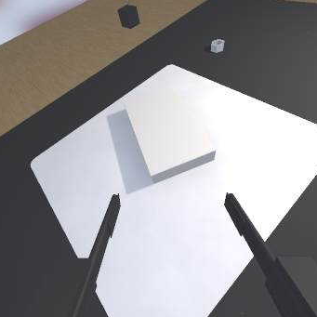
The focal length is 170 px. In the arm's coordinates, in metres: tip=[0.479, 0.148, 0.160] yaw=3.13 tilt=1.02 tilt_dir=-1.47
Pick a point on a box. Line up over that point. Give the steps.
Box: pixel (167, 134)
Going straight down, the gripper lands at: (182, 234)
Gap right in the picture ≈ -0.012 m
Gap up in the picture ≈ 0.163 m
Picture right, in the arm's axes = (cos(yaw), sin(yaw)) = (cos(3.13), sin(3.13)) = (-1.000, 0.012)
Picture up, in the arm's axes = (-sin(yaw), cos(yaw)) = (-0.012, -1.000)
Move = gap right · picture right + gap up · picture up = -0.012 · (-1.000, 0.012) + 0.163 · (-0.012, -1.000) = (0.010, -0.163) m
Goal = tip + move = (0.479, 0.148) + (0.010, -0.163) = (0.489, -0.015) m
Distance to move = √(0.010² + (-0.163)²) = 0.163 m
Lined up before moving (within 0.02 m)? 0.163 ≥ 0.02, so no
